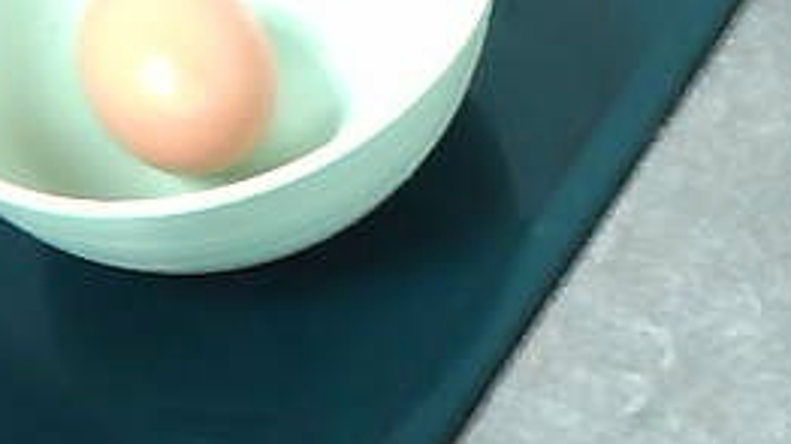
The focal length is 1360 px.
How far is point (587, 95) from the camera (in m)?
0.321
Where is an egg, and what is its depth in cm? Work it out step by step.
Pixel: (170, 49)
Endpoints: (113, 133), (241, 4)
Size in pixels = √((241 - 113)² + (133 - 4)²) = 182 px
Actual size ≈ 4.0 cm
Distance = focal length × actual size / size in pixels = 1360 × 4.0 / 182 = 29.9 cm
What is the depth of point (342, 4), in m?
0.325
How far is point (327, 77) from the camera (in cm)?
32.4
